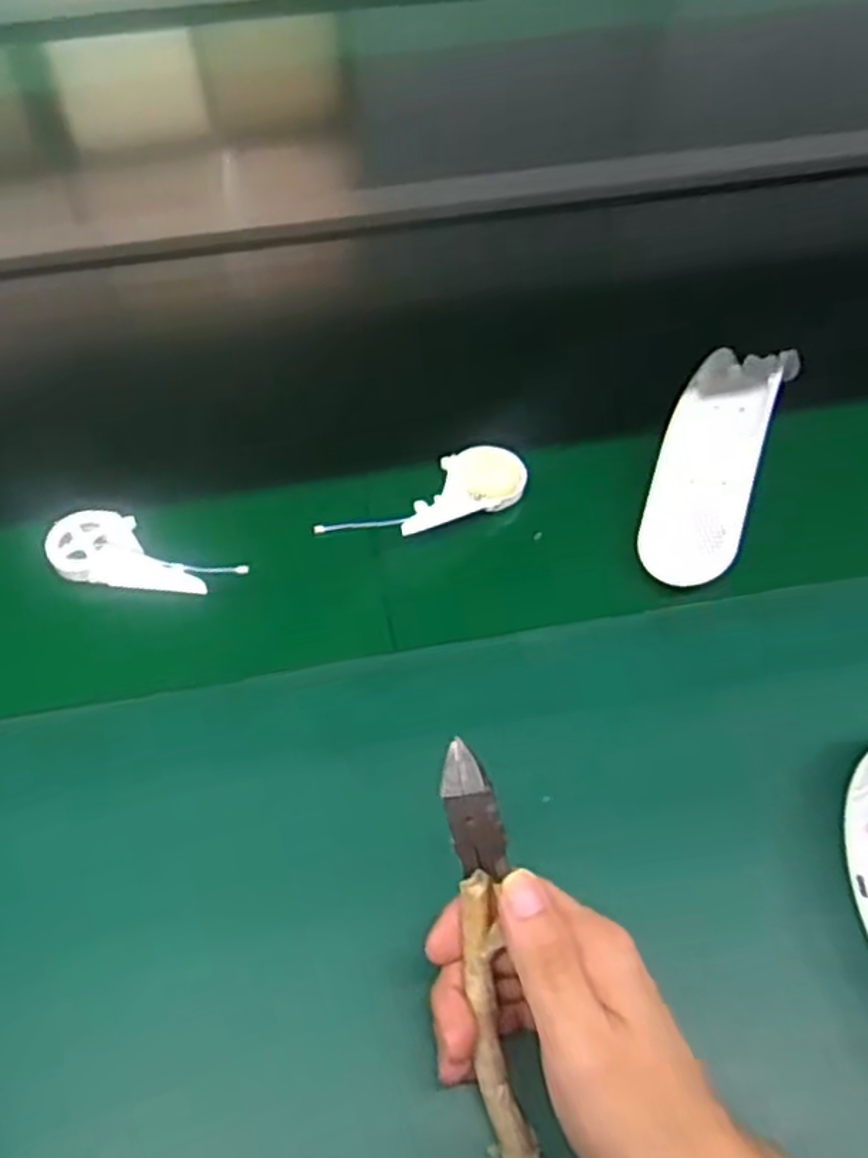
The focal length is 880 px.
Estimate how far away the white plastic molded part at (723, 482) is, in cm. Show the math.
Edges: (753, 354), (676, 588)
Actual size ≈ 14.3 cm
Size in pixels = √((753 − 676)² + (588 − 354)²) = 246 px
Depth = focal length × actual size ÷ size in pixels = 880 × 14.3 ÷ 246 = 51.2 cm
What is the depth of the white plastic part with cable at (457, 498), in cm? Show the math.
Edges: (312, 528), (528, 469)
Actual size ≈ 12.9 cm
Size in pixels = √((528 − 312)² + (528 − 469)²) = 224 px
Depth = focal length × actual size ÷ size in pixels = 880 × 12.9 ÷ 224 = 50.7 cm
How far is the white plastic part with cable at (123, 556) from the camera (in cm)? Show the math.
Edges: (44, 541), (249, 568)
Actual size ≈ 11.8 cm
Size in pixels = √((249 − 44)² + (568 − 541)²) = 207 px
Depth = focal length × actual size ÷ size in pixels = 880 × 11.8 ÷ 207 = 50.2 cm
